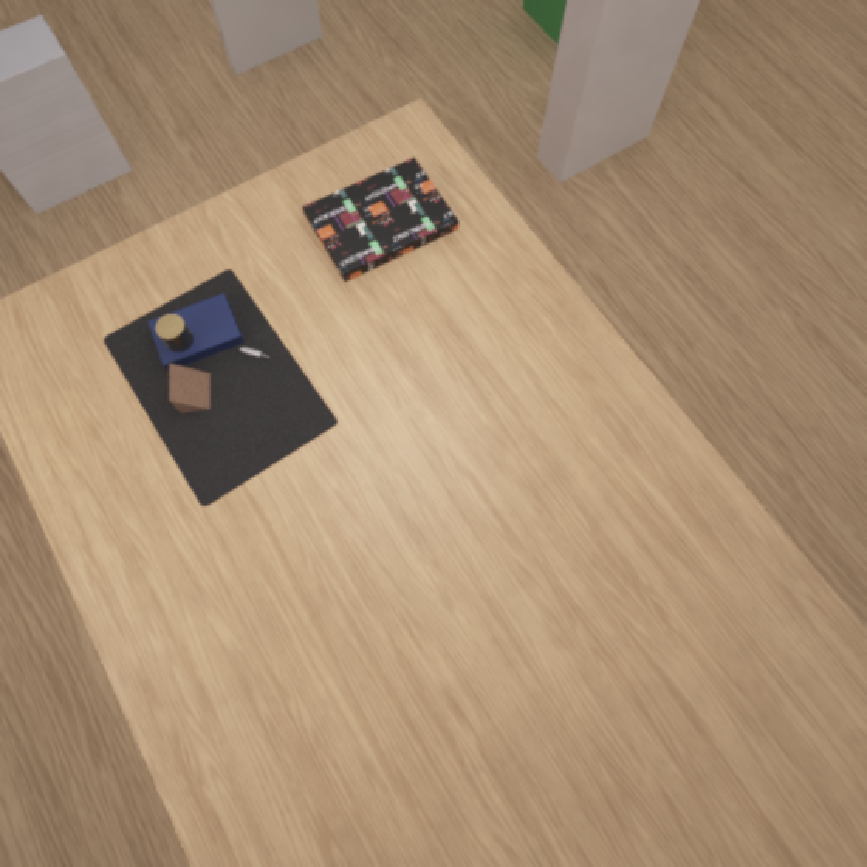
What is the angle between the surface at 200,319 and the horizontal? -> about 0 deg
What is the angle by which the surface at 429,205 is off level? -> about 0 deg
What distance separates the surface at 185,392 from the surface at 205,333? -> about 107 mm
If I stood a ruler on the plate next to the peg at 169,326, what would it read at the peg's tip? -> about 44 mm
